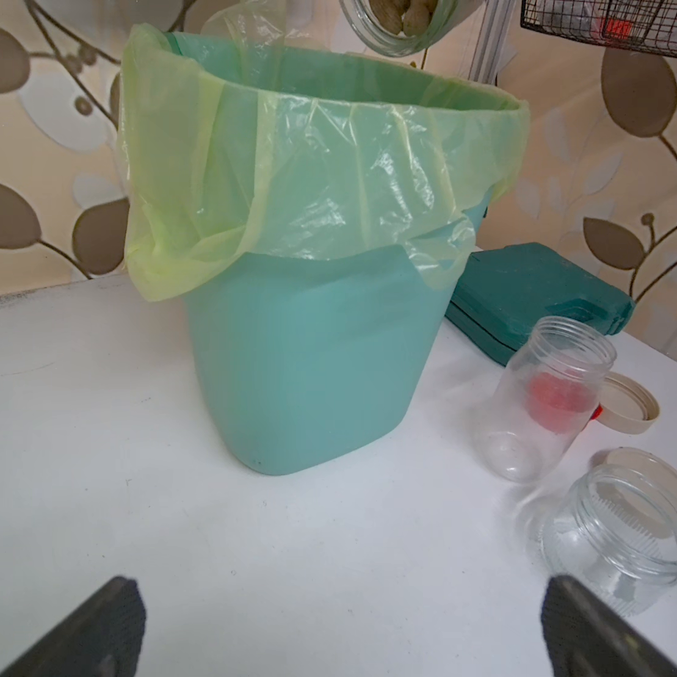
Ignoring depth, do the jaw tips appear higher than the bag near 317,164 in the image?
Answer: No.
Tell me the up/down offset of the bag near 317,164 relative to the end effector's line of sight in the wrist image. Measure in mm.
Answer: 81mm up.
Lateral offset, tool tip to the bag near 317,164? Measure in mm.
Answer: 11mm left.
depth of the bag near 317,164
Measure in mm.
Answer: 175mm.
